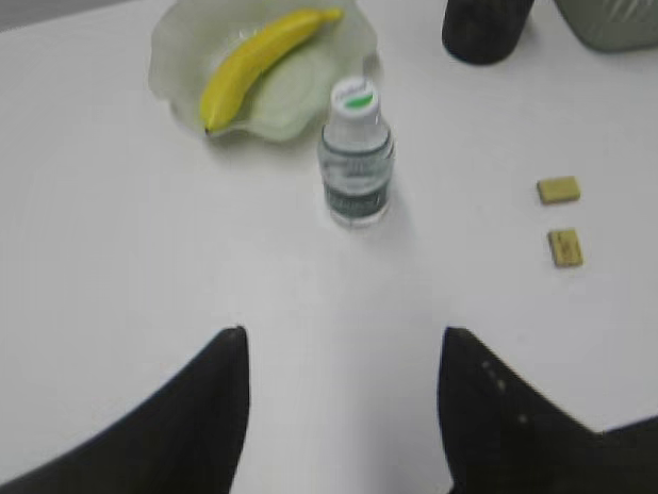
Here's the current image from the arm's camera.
Question: Along the viewing direction, how far away is the point at x=215, y=100 (millimeters)? Digits only.
Answer: 471

Question: In the actual world, the point at x=215, y=100 is how far from the point at x=220, y=17 (millimeters)? Digits only.
Answer: 126

Question: What distance separates the point at x=220, y=17 from the camera (millimeters)? Digits only.
Answer: 539

Question: what is the distance from camera to the point at x=52, y=138 minus the distance to the point at x=368, y=393
I need it in millimeters. Digits only.
Answer: 100

Question: depth of the point at x=137, y=299
I need it in millimeters. Digits only.
Answer: 466

Question: Compute the depth of the point at x=173, y=232 in camera coordinates. I need it in millimeters. Digits only.
Answer: 486

Question: How far is the point at x=1, y=275 away from the point at x=52, y=138 (millimeters)? Digits only.
Answer: 143

